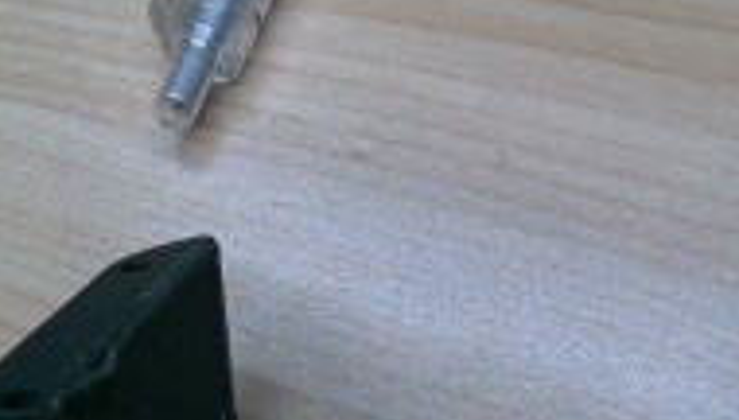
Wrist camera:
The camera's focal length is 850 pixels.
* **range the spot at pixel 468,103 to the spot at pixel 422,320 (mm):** 36
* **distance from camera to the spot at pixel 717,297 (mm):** 106
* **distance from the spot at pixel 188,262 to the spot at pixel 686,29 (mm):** 87
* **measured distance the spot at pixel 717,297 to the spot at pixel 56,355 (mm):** 79
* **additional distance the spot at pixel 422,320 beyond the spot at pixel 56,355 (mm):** 40
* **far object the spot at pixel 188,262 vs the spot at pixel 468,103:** spot at pixel 468,103
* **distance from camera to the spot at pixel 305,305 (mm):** 111
